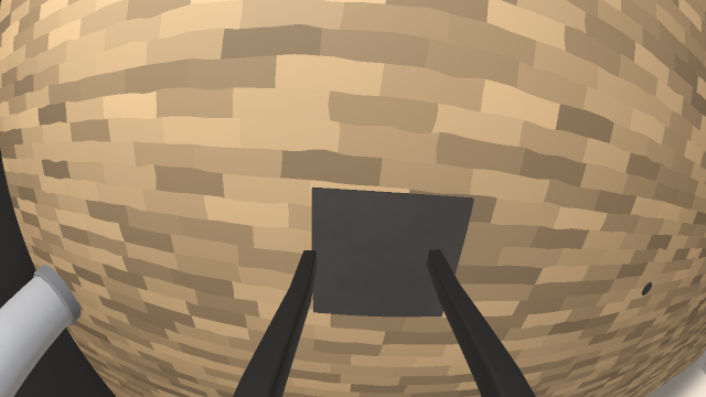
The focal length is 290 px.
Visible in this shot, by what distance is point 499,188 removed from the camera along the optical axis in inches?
6.49

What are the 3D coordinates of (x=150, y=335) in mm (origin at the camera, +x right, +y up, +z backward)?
(-223, -151, -238)

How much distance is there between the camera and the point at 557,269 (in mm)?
189

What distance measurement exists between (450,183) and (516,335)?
17.5 cm

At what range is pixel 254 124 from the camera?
0.154 m

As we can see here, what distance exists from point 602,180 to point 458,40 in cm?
15.1

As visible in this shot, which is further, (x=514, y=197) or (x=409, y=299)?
(x=409, y=299)

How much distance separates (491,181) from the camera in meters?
0.163

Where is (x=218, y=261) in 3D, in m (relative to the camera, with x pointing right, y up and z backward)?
(-0.098, -0.046, -0.191)

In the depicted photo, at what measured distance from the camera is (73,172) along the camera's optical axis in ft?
0.549

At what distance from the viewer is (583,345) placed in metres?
0.234

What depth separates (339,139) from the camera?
6.18 inches

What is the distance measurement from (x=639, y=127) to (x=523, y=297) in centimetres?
17.1

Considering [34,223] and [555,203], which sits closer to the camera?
[555,203]

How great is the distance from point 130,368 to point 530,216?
0.517m

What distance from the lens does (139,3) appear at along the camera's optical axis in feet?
0.399

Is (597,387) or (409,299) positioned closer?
(409,299)

